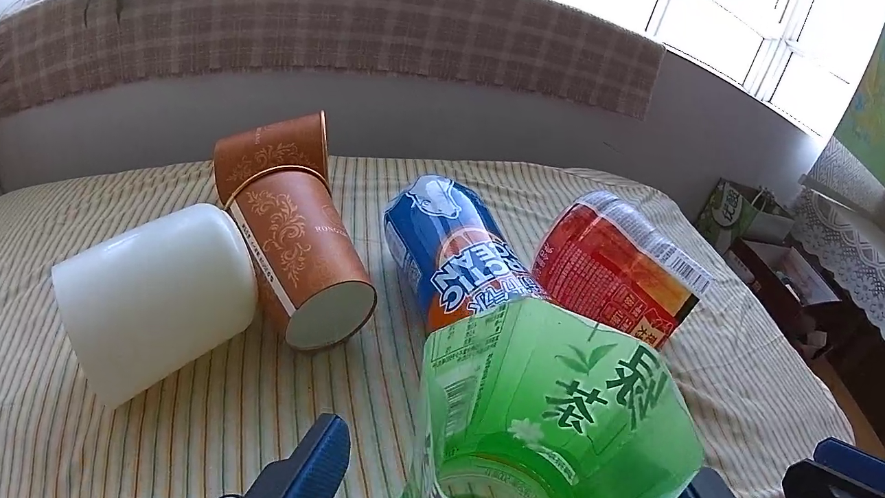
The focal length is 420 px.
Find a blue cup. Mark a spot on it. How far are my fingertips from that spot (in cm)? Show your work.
Where the fingertips would meet: pixel (487, 420), depth ≈ 13.1 cm
Blue cup: pixel (452, 247), depth ≈ 21.0 cm
Forward = object depth − fingertip depth = 21.0 − 13.1 = 7.9 cm
Right of the fingertips ≈ -1.8 cm
Down from the fingertips ≈ -6.6 cm
Straight-line distance = √(forward² + right² + down²) = √(7.9² + (-1.8)² + (-6.6)²) = 10.5 cm
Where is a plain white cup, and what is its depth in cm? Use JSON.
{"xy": [150, 302], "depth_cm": 13.3}
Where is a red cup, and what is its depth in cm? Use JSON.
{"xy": [616, 275], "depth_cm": 22.6}
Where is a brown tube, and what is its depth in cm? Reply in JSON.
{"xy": [294, 247], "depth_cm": 18.1}
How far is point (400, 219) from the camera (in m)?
0.235
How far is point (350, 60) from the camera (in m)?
0.385
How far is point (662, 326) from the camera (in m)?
0.215
